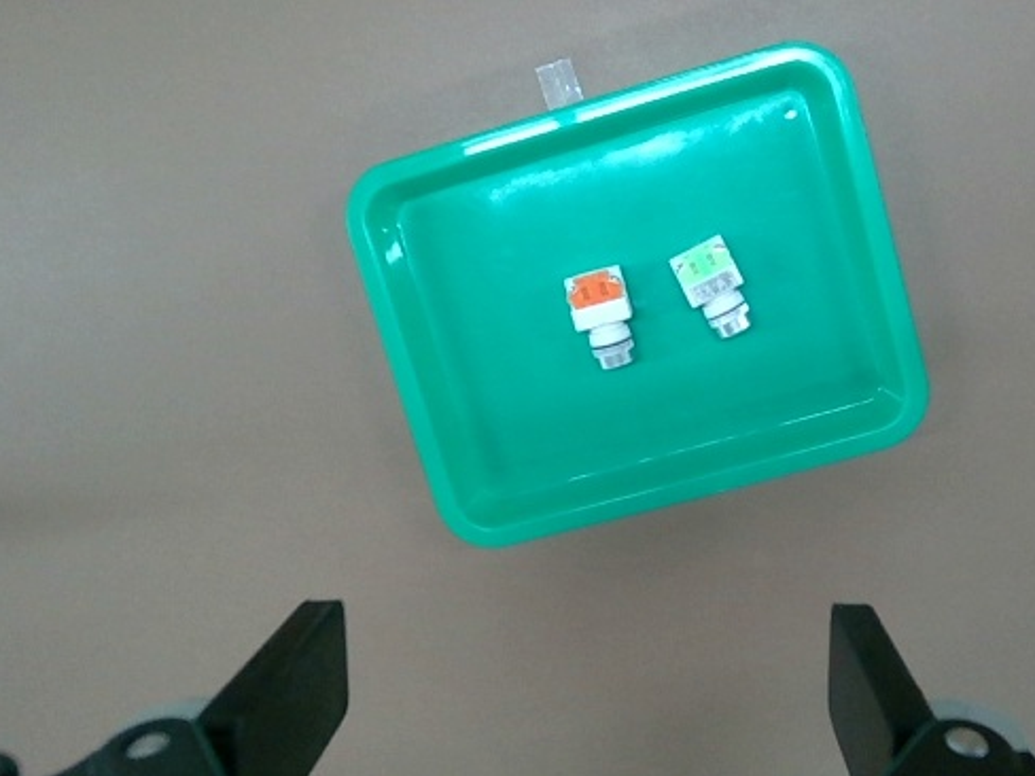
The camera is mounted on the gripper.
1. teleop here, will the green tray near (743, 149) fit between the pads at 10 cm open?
nope
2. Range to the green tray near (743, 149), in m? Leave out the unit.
0.535
